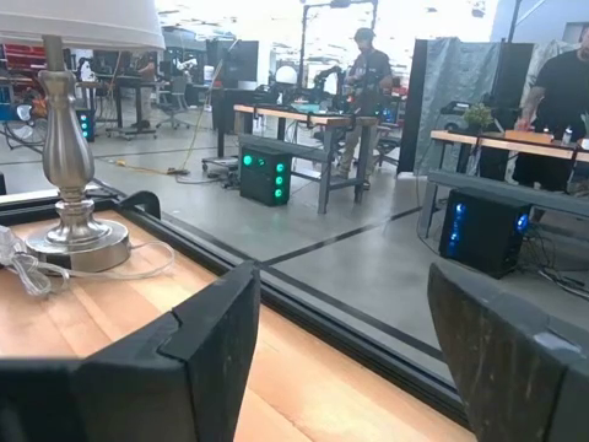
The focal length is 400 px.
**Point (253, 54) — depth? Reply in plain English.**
Relative to the camera, point (253, 54) sits at a depth of 471.2 centimetres.

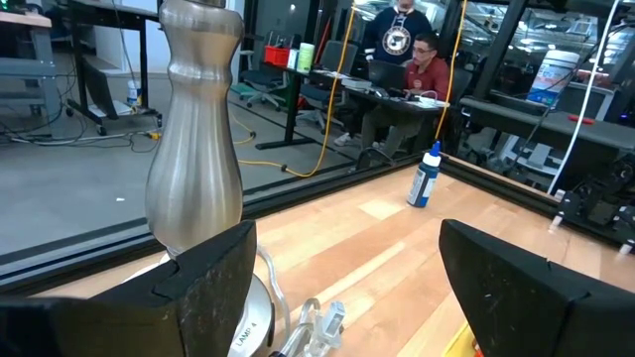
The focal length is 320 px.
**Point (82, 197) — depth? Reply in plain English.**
Relative to the camera, point (82, 197) sits at a depth of 177.2 centimetres.

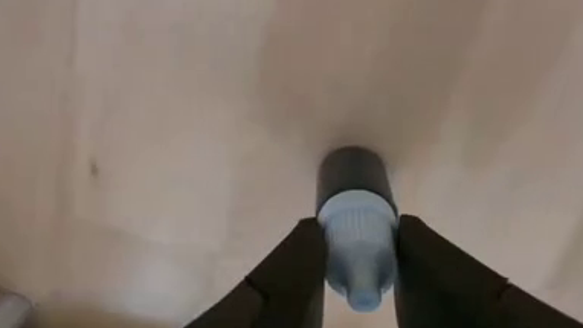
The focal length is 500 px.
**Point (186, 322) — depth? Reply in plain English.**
Relative to the camera, point (186, 322) sits at a depth of 6.2 centimetres.

